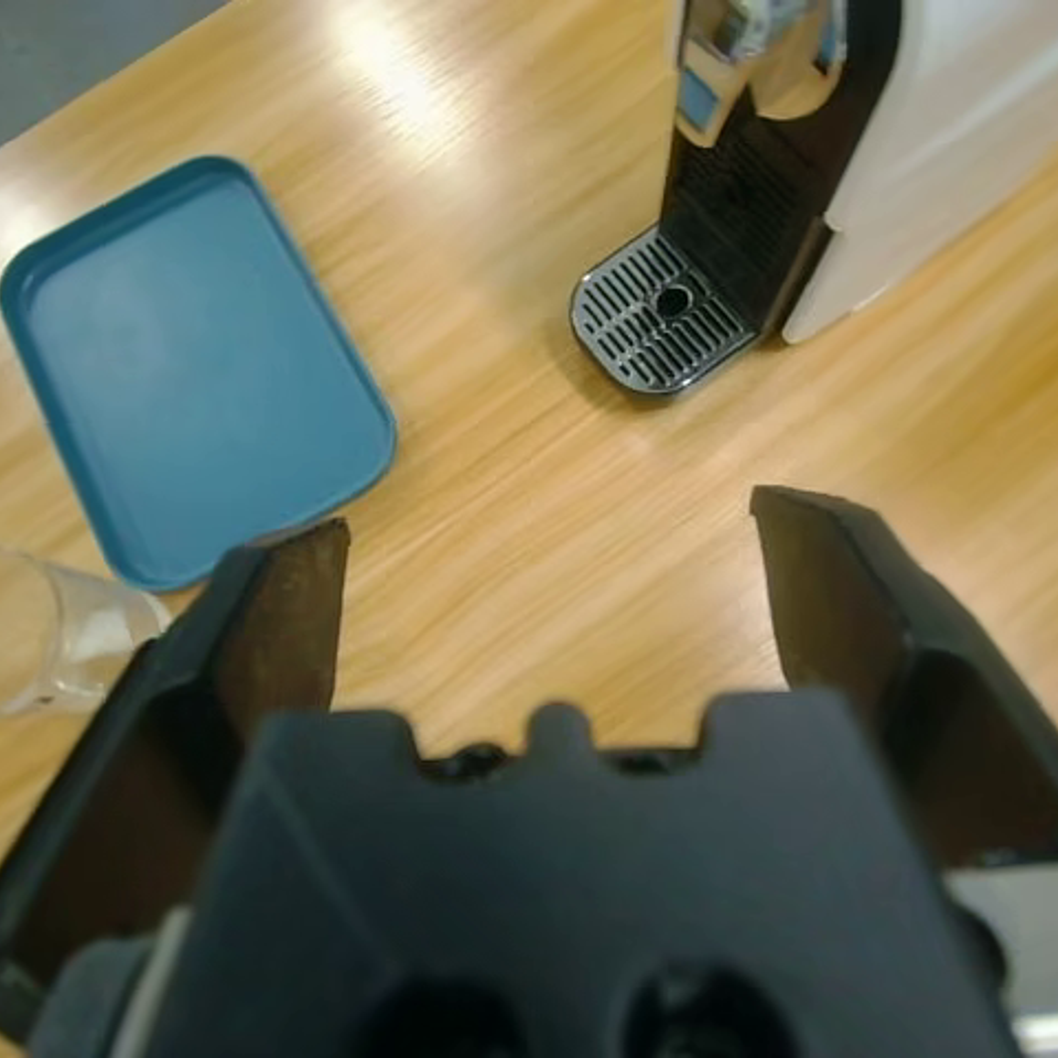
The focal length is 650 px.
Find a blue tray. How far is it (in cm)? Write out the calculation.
Pixel: (210, 402)
Edges: (55, 444), (325, 300)
Span in pixels = sqrt((325 - 55)^2 + (444 - 300)^2) = 306 px
Real span ≈ 17.1 cm
Distance from the camera = focal length * real span / span in pixels = 650 * 17.1 / 306 = 36.3 cm
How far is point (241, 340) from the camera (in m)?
0.377
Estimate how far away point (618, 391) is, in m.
0.363
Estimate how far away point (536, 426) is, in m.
0.362
